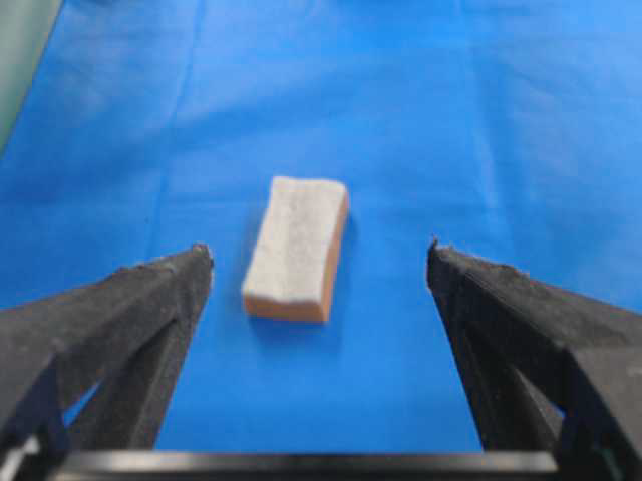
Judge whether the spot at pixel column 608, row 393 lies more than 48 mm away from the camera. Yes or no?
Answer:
yes
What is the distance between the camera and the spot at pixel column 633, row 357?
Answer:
89 mm
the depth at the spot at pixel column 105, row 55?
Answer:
638 mm
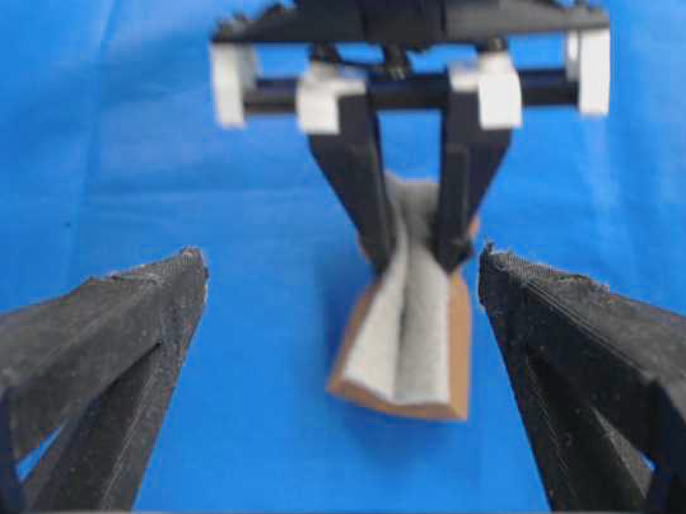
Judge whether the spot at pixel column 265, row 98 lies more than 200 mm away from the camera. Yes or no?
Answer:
yes
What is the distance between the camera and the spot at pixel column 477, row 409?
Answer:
351 mm
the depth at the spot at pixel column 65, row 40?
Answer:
460 mm
